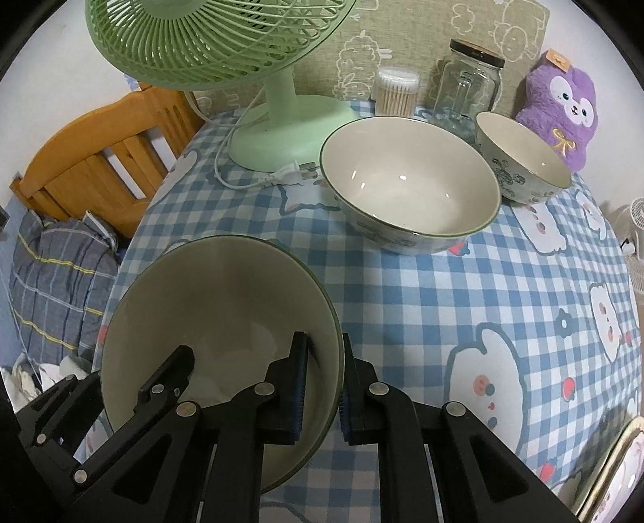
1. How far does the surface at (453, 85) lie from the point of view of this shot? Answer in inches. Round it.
8
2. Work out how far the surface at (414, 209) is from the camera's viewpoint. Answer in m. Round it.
0.18
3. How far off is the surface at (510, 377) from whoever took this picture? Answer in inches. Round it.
5
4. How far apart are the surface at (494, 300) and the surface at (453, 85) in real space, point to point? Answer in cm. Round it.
25
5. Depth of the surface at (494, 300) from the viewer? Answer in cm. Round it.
17
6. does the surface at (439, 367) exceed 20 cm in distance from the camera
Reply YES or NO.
NO
